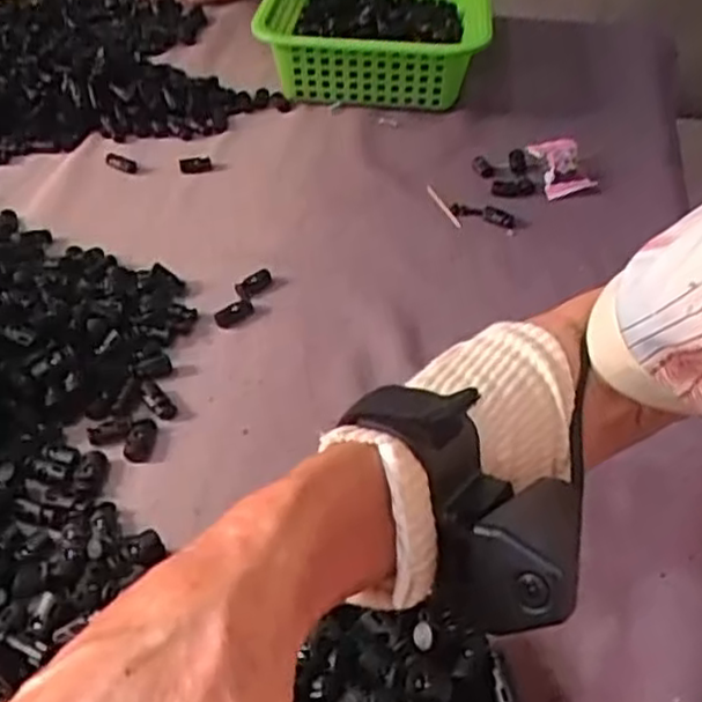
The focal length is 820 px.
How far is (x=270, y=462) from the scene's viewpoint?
0.492m

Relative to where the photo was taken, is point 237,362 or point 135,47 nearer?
point 237,362

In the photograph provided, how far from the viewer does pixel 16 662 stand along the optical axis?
1.178 ft

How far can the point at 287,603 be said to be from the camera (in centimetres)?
20.6

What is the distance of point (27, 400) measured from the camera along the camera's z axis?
1.603 feet

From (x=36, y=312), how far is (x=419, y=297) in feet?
0.860

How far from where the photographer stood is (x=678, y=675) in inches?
15.08

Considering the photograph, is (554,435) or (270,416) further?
(270,416)

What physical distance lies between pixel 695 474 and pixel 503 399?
0.739 feet

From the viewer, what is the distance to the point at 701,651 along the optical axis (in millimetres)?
395

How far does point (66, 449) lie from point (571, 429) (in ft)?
0.974

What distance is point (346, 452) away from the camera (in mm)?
256

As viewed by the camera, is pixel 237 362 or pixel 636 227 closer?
pixel 237 362

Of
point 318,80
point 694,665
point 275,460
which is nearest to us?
point 694,665

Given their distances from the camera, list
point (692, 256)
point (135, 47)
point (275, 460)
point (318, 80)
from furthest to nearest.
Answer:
point (135, 47)
point (318, 80)
point (275, 460)
point (692, 256)

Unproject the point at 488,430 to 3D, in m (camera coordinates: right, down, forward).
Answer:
(0.051, 0.029, 0.304)

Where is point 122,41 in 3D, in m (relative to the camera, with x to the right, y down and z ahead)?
(-0.253, -0.343, 0.894)

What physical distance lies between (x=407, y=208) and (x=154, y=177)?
223 mm

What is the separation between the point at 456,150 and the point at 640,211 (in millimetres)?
169

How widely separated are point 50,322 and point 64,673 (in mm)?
367

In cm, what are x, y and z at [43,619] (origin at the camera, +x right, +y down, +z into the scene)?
(-13.8, 12.1, 37.2)

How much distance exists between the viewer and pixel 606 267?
640mm

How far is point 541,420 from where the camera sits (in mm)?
323
